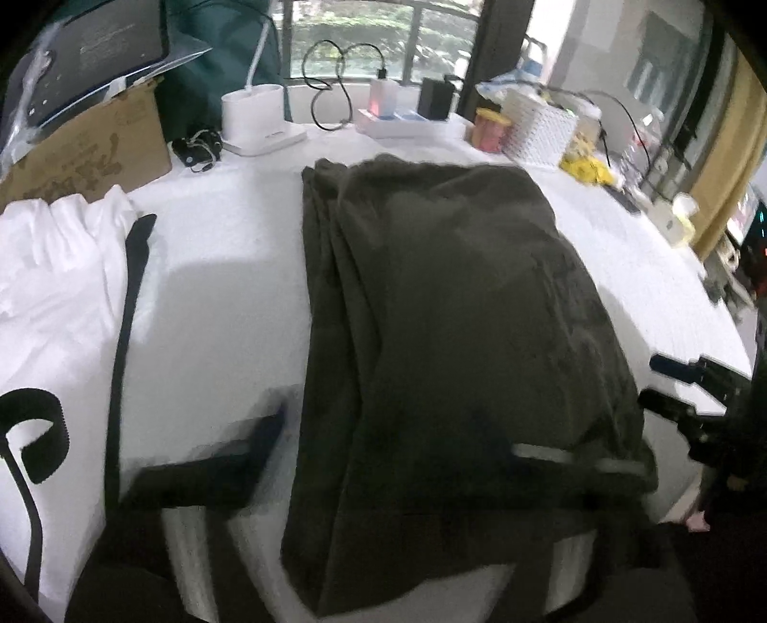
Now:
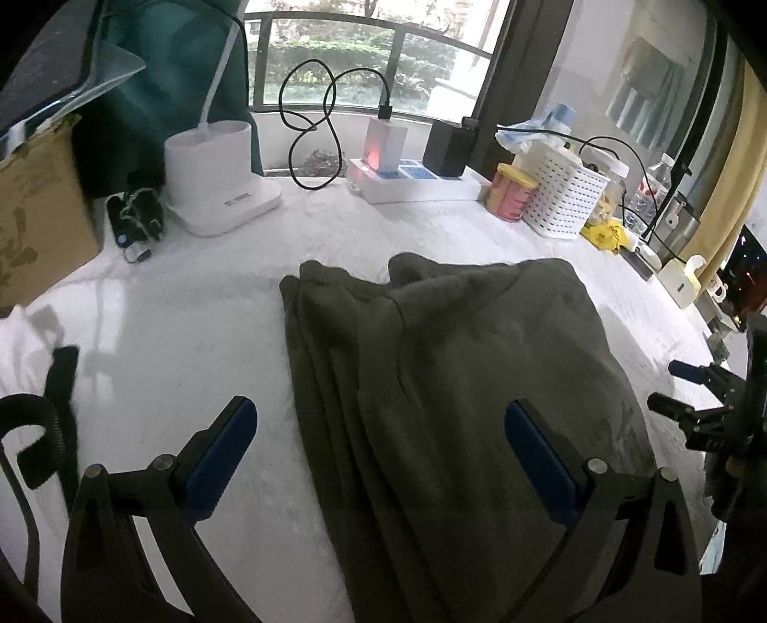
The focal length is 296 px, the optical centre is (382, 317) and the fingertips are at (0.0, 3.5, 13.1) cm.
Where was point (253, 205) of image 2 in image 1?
[285, 137]
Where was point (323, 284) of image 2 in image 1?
[327, 168]
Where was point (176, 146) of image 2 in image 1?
[230, 99]
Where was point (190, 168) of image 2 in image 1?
[239, 114]
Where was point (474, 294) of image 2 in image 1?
[429, 173]
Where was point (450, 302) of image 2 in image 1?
[407, 174]
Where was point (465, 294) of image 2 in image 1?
[420, 172]
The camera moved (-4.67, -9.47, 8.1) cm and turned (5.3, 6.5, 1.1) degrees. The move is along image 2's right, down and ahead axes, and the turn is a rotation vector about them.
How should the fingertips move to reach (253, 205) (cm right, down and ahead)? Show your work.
Same point in image 1: (285, 137)
Lens distortion: too large to triangulate
Estimated depth ~ 23.1 cm
Right of the camera ~ -11.4 cm
Down from the camera ~ -9.9 cm
From the fingertips = (right, down, depth) - fingertips = (-11.4, -9.9, 23.1) - (0.0, 3.5, 13.1) = (-11.4, -13.4, 10.0) cm
Between the fingers? no
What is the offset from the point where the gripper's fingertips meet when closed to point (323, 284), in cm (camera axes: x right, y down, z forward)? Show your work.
Same point in image 1: (327, 168)
Lens distortion: too large to triangulate
Estimated depth ~ 17.7 cm
Right of the camera = (x - centre x) * depth / focal length = (323 - 382) * 17.7 / 296 = -3.5 cm
Down from the camera = (y - centre y) * depth / focal length = (284 - 317) * 17.7 / 296 = -2.0 cm
From the fingertips = (right, down, depth) - fingertips = (-3.5, -2.0, 17.7) - (0.0, 3.5, 13.1) = (-3.5, -5.5, 4.6) cm
Between the fingers? no
